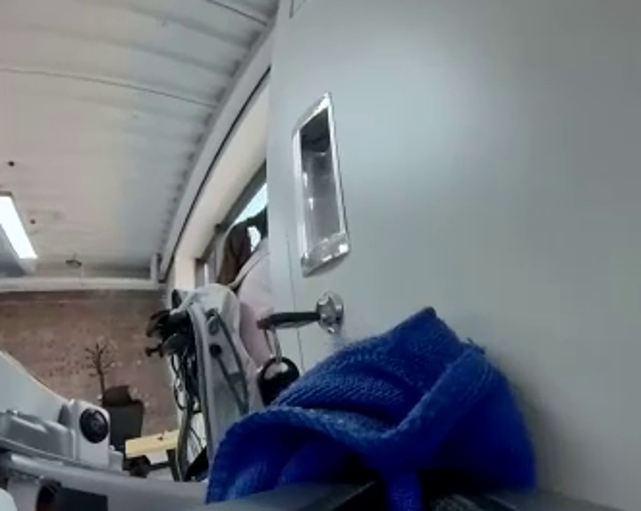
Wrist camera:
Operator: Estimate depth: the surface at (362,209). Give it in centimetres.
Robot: 13.2 centimeters
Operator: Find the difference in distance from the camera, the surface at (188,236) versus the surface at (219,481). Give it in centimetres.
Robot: 322.7 centimeters
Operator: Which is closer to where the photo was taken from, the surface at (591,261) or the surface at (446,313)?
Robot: The surface at (591,261)
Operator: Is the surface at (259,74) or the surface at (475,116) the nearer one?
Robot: The surface at (475,116)
